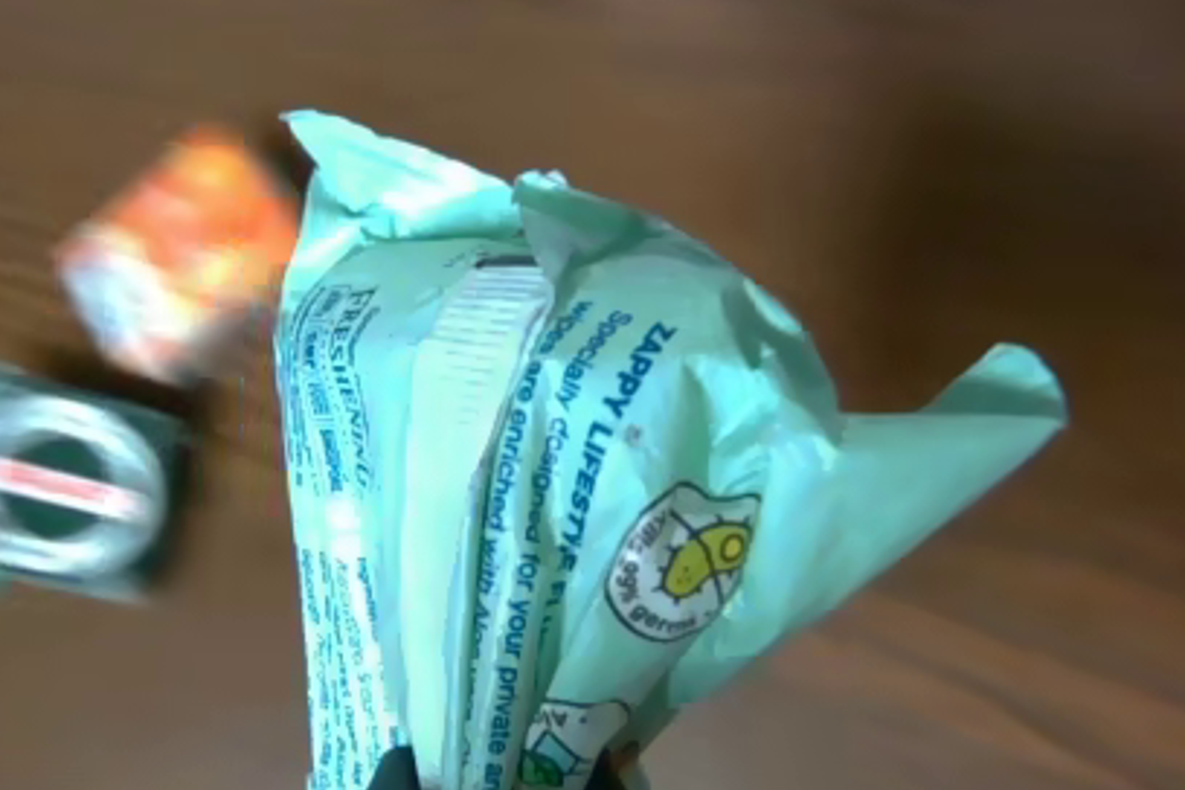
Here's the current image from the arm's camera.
<question>In a depth map where nearer surfaces are rendered brighter, which of the teal packet at x=596, y=495 or the orange packet at x=169, y=262 would appear brighter?
1. the teal packet
2. the orange packet</question>
<answer>1.</answer>
<question>Measured horizontally, which is nearer the right border of the photo: the orange packet at x=169, y=262 or the teal packet at x=596, y=495?
1. the teal packet
2. the orange packet</question>
<answer>1.</answer>
<question>If the orange packet at x=169, y=262 and the teal packet at x=596, y=495 swapped places, which one would move leftward in the picture, the orange packet at x=169, y=262 or the teal packet at x=596, y=495?
1. the orange packet
2. the teal packet</question>
<answer>2.</answer>
